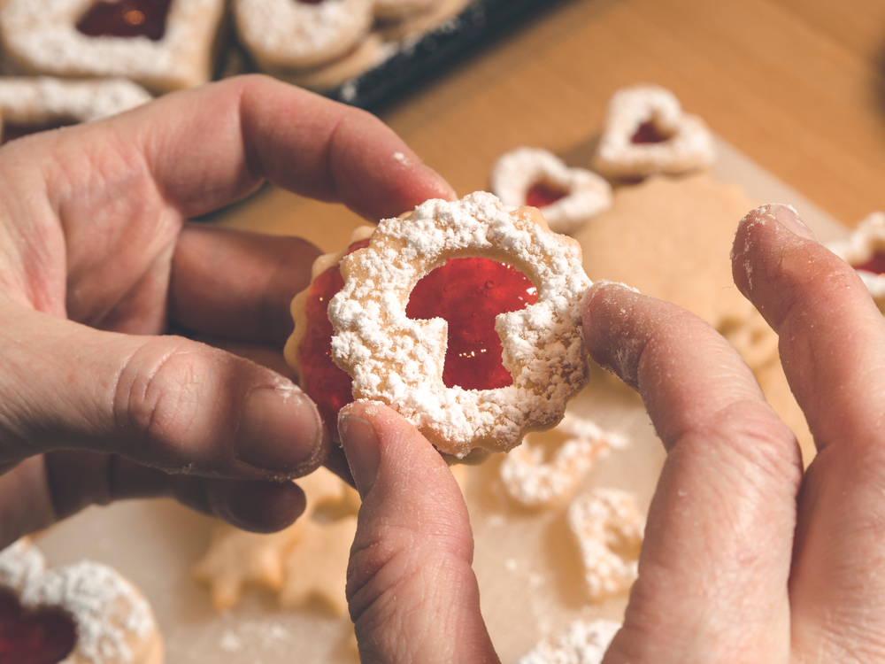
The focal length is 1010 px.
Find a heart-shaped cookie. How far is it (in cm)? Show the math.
Position in the image: (650, 135)
Edge pixels: (602, 132), (712, 141)
Apparent size = sqrt((712 - 602)**2 + (141 - 132)**2) = 110 px
True size ~ 3.0 cm
Distance = focal length * true size / apparent size = 1010 * 3.0 / 110 = 27.5 cm
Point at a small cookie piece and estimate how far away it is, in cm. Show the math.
Position in the image: (421, 343)
Edge pixels: (342, 264), (583, 383)
Apparent size = sqrt((583 - 342)**2 + (383 - 264)**2) = 269 px
True size ~ 4.4 cm
Distance = focal length * true size / apparent size = 1010 * 4.4 / 269 = 16.5 cm
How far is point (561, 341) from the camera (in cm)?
16.4
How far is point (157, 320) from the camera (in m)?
0.228
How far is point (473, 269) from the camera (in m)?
0.177
